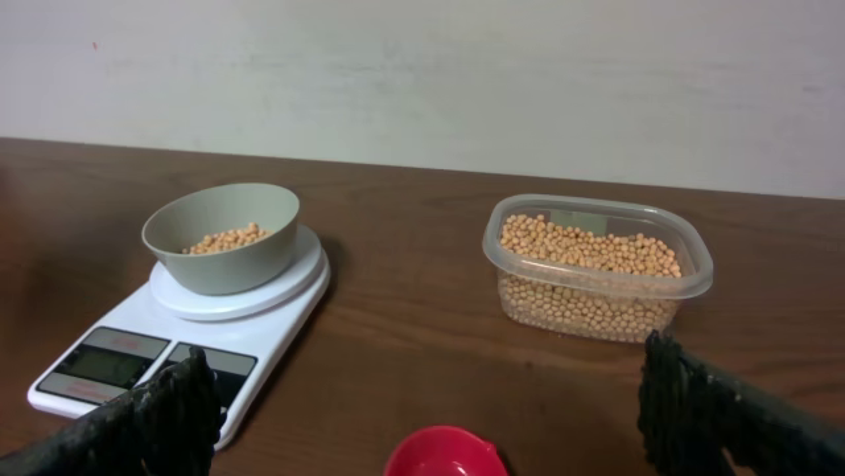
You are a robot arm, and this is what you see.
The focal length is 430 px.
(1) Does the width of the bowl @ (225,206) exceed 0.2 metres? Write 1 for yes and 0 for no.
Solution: 0
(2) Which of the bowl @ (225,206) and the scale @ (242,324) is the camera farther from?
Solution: The bowl
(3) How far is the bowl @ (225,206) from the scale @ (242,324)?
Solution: 0.125 metres
